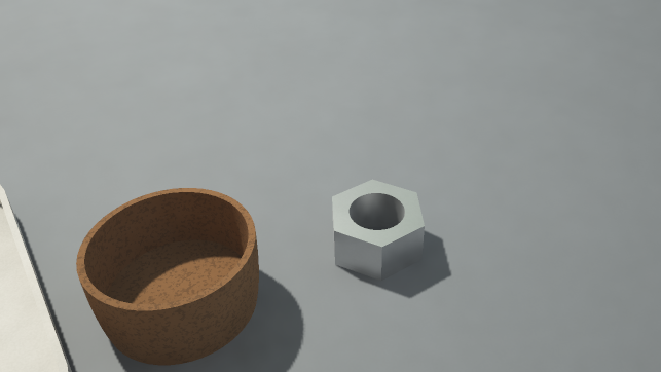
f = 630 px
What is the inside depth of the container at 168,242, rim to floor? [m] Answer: Roughly 0.026 m.
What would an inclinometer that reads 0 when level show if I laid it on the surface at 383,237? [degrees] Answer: Roughly 0°.
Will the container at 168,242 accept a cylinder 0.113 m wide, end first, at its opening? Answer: No.
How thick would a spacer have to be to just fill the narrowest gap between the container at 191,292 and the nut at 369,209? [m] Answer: Roughly 0.033 m.
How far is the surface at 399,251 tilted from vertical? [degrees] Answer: Roughly 0°.
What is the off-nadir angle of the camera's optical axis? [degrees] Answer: Roughly 51°.
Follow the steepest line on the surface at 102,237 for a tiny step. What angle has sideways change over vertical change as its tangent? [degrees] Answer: Roughly 0°.
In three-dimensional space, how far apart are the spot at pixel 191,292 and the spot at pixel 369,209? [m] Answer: Roughly 0.086 m.
